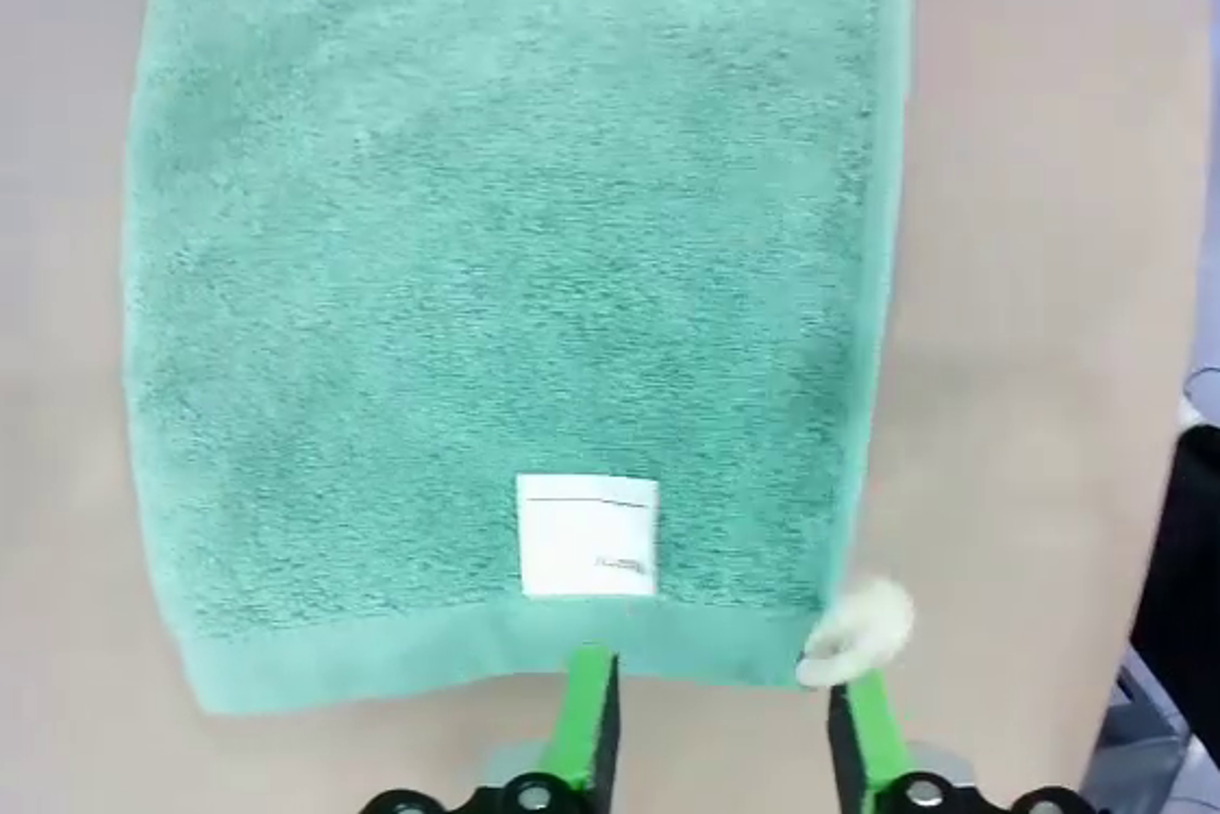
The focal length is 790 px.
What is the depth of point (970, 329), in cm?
18.9
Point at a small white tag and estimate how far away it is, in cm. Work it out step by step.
Position in the image: (588, 529)
Edge pixels: (520, 535), (655, 535)
Size in pixels = 655 − 520 = 135 px
Real size ≈ 3.2 cm
Distance from the camera = focal length × real size ÷ size in pixels = 790 × 3.2 ÷ 135 = 18.7 cm
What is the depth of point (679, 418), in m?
0.178
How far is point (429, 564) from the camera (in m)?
0.180
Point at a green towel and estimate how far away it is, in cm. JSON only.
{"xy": [481, 220], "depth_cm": 16.1}
